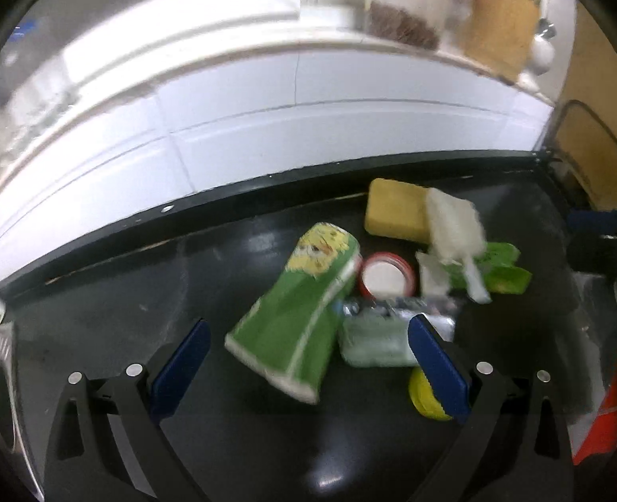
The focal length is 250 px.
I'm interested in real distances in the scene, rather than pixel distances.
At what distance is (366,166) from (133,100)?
0.777 feet

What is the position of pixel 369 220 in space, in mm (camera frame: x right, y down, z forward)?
(60, -29, 232)

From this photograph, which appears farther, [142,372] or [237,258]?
[237,258]

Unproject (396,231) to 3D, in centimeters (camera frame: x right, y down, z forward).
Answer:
(8.7, -2.0, 23.2)

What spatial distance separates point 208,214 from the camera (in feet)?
0.78

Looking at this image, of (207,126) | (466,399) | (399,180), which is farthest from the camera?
(399,180)

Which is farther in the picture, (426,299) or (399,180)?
(399,180)

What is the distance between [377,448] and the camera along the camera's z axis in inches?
5.68

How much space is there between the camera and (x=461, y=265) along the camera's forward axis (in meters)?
0.17

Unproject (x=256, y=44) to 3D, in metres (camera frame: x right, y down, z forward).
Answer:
(-0.039, -0.155, 0.132)

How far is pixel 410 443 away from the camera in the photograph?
14.3 centimetres

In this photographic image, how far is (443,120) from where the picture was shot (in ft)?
0.75

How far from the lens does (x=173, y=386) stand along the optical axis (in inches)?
2.63

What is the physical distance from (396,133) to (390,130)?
0.01 meters

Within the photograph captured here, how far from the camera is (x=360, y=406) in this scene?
16.5 centimetres

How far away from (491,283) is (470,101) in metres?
0.22

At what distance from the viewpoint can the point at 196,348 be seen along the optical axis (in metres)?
0.09

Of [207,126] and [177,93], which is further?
[207,126]

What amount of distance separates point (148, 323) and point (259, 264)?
0.425 feet

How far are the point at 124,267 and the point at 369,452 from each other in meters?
0.31

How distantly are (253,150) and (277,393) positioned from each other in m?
0.21

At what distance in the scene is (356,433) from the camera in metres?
0.15

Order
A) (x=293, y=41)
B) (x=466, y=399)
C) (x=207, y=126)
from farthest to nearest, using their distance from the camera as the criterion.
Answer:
1. (x=207, y=126)
2. (x=293, y=41)
3. (x=466, y=399)
